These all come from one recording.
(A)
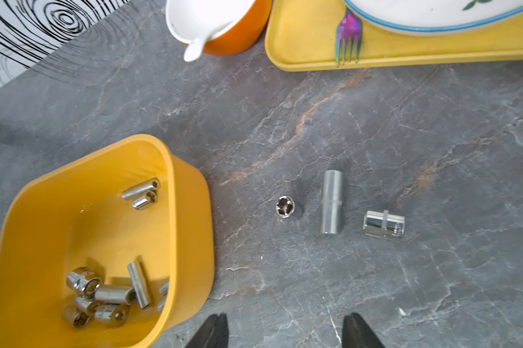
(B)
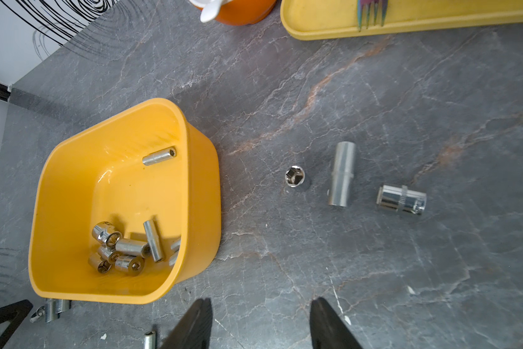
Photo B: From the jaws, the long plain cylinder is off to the left as seen in the photo.
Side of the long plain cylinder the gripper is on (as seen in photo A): right
